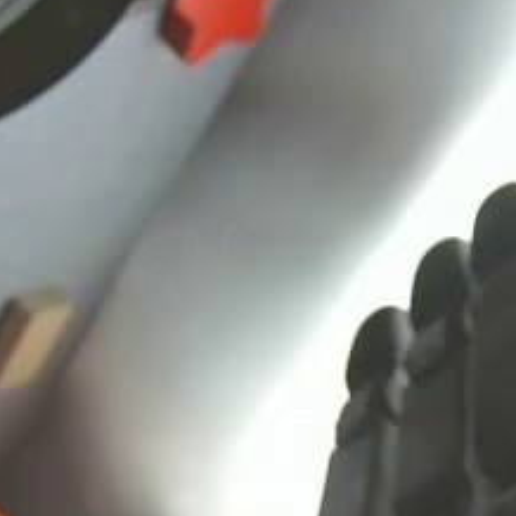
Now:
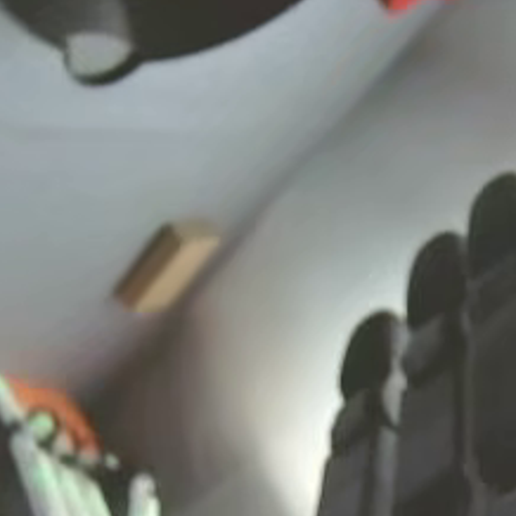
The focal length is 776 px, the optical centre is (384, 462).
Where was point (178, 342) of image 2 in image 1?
[58, 413]
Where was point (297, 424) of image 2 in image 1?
[194, 478]
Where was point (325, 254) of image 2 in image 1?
[188, 306]
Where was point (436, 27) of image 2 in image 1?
[254, 71]
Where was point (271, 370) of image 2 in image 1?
[155, 428]
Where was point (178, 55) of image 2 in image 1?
out of view
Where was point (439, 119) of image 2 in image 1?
[274, 160]
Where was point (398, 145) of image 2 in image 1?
[240, 190]
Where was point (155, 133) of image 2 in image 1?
out of view
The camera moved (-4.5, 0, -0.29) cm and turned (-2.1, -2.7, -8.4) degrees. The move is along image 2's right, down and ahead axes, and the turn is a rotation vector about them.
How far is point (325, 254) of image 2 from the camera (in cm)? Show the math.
Match in image 1: (188, 306)
Lens distortion: small
Without the rotation = (188, 306) rotated by (2.1, 2.7, 8.4) degrees = (252, 254)
Shift in x = 252 - 325 = -73 px
Pixels from centre = 252 - 384 = -132 px
Depth = (focal length · move right - pixels from centre · move ahead) / shift = (776 · (-4.5) - (-132) · (-0.29)) / (-73) = (-3492 - 38.28) / (-73) = -3530.28 / (-73) = 48.4 cm
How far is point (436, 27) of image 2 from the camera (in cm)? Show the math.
Match in image 1: (254, 71)
Lens distortion: small
Without the rotation = (254, 71) rotated by (2.1, 2.7, 8.4) degrees = (350, 24)
Shift in x = 350 - 436 = -86 px
Pixels from centre = 350 - 384 = -34 px
Depth = (focal length · move right - pixels from centre · move ahead) / shift = (776 · (-4.5) - (-34) · (-0.29)) / (-86) = (-3492 - 9.86) / (-86) = -3501.86 / (-86) = 40.7 cm
